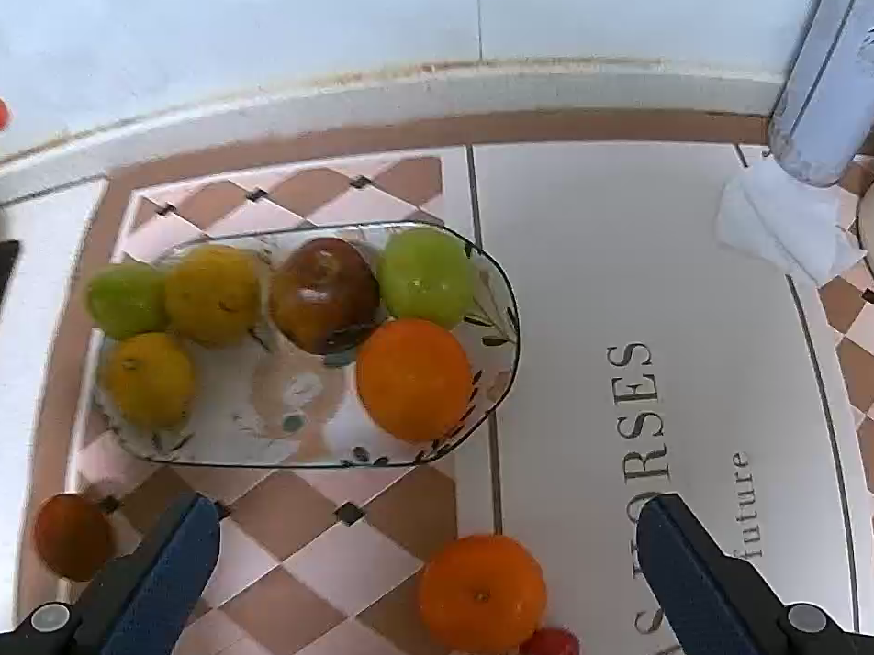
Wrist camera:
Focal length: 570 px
If the orange at <411, 371> tows the small red fruit at <549, 653> behind it, which way is the pair heading in the image, left or right?
left
If a cloth were dragged sideways across the view toward the left, which would be the final one it met, the orange at <411, 371> or the small red fruit at <549, 653>?
the orange
